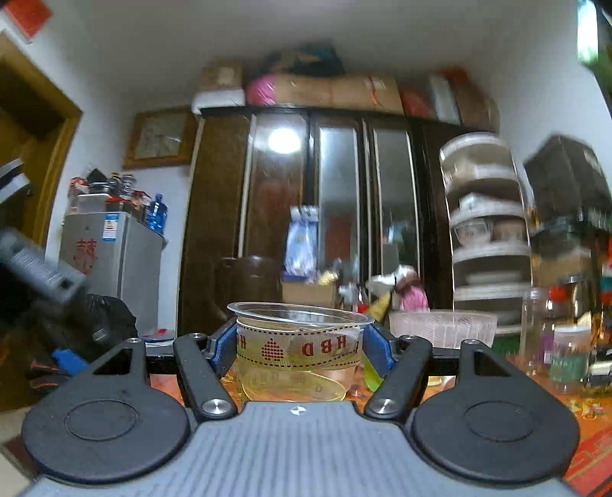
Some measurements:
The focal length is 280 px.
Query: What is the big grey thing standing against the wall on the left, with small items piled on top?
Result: A refrigerator
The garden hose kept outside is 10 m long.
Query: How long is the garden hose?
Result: 10 m
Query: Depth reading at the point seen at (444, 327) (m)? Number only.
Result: 0.46
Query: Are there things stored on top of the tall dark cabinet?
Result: Yes, boxes and bags
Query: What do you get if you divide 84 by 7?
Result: Dividing 84 by 7 gives 12.
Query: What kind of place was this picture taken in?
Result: It looks like a cluttered room in a home, with a table in front of a tall dark cabinet.
